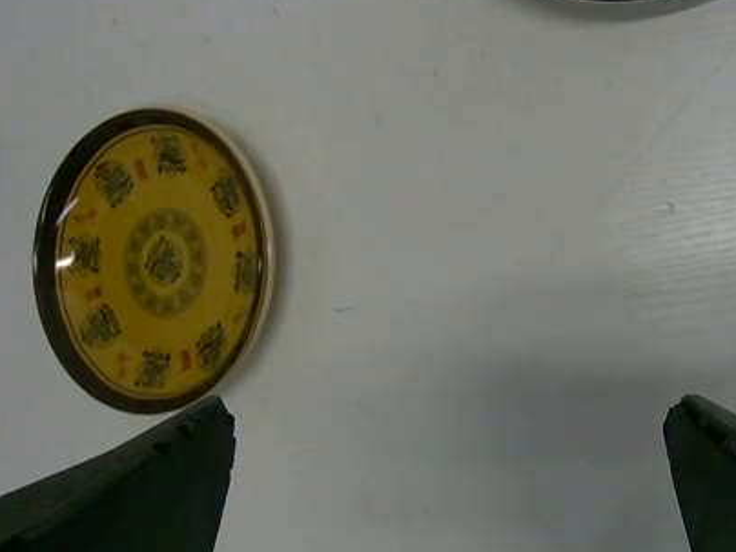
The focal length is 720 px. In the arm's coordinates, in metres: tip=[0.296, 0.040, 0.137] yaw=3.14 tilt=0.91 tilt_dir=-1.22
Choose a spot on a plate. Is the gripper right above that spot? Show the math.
Plate: pixel (153, 232)
Spot straight below the gripper: (607, 355)
Error right in the picture ~ -0.227 m
Error up in the picture ~ 0.059 m
Picture right, in the arm's axes = (cos(yaw), sin(yaw)) = (cos(3.14), sin(3.14)) = (-1.000, 0.002)
Picture up, in the arm's axes = (-sin(yaw), cos(yaw)) = (-0.002, -1.000)
Move = error right * picture right + error up * picture up = -0.227 * (-1.000, 0.002) + 0.059 * (-0.002, -1.000) = (0.227, -0.059) m
New position = tip + move = (0.296, 0.040) + (0.227, -0.059) = (0.523, -0.019) m
Length of the move = sqrt(0.227**2 + (-0.059)**2) = 0.235 m
Lined up (within 0.02 m)? 0.235 >= 0.02, so no
